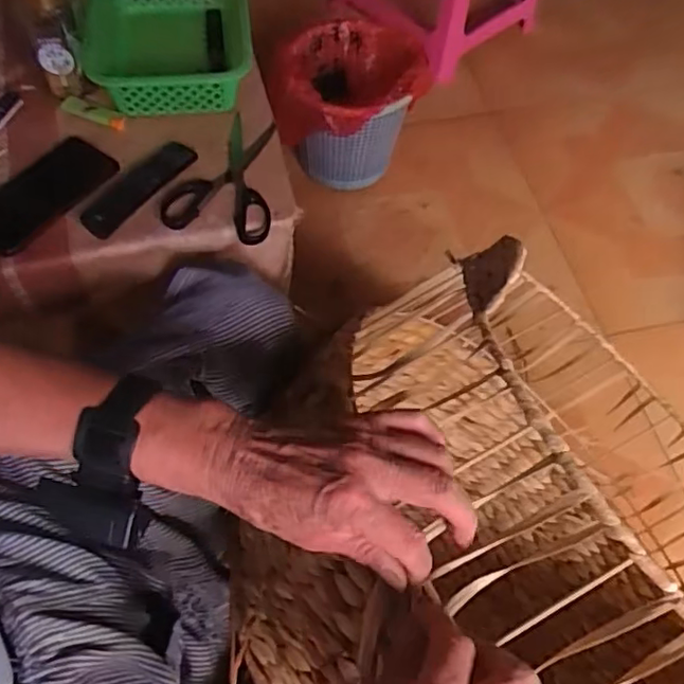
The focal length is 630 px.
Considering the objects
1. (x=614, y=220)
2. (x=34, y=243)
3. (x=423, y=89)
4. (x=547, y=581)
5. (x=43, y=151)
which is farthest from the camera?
(x=614, y=220)

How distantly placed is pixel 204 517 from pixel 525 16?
4.651ft

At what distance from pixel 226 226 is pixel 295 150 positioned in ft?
2.36

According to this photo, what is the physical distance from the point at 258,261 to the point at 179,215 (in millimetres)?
96

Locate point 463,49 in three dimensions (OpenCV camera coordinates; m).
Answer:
(0.266, -0.644, 1.466)

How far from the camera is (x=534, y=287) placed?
0.71 meters

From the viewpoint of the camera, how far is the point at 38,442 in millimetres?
376

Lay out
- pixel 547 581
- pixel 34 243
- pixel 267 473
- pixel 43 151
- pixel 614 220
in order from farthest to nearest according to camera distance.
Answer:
pixel 614 220 > pixel 547 581 > pixel 43 151 > pixel 34 243 > pixel 267 473

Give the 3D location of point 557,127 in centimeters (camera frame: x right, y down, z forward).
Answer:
(45.5, -45.1, 140.0)

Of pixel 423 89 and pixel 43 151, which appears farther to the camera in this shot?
pixel 423 89

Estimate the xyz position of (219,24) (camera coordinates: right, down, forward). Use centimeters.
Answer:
(-16.2, -41.4, 85.9)

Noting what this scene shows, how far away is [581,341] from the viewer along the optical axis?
77.0 cm

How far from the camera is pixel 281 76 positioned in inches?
44.94

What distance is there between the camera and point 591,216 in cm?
129.9

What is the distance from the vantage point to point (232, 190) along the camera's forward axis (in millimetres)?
697

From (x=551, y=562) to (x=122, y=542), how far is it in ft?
2.12

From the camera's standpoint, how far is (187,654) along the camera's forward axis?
1.741 feet

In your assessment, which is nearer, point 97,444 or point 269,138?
point 97,444

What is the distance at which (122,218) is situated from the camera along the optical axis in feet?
2.19

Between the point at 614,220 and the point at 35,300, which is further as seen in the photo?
the point at 614,220

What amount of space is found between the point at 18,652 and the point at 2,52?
28.02 inches

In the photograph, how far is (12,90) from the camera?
2.502 ft

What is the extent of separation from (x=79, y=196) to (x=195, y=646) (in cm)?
47.4
